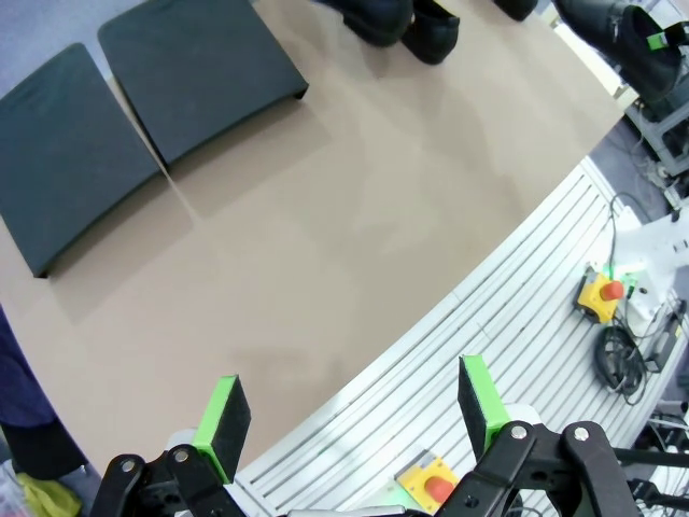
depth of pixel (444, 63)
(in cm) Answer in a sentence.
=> The camera is separated from pixel (444, 63) by 62.0 centimetres.
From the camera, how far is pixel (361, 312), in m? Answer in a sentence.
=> Pixel (361, 312) has a depth from the camera of 0.496 metres.
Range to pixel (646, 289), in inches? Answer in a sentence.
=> Along the camera's viewing axis, pixel (646, 289) is 26.8 inches out.
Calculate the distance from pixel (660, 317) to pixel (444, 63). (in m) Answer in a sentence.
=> The vector from pixel (660, 317) to pixel (444, 63) has a length of 0.793 metres.
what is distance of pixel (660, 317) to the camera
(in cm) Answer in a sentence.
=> From the lens, pixel (660, 317) is about 74.6 centimetres away.
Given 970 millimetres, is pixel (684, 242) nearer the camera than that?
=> yes
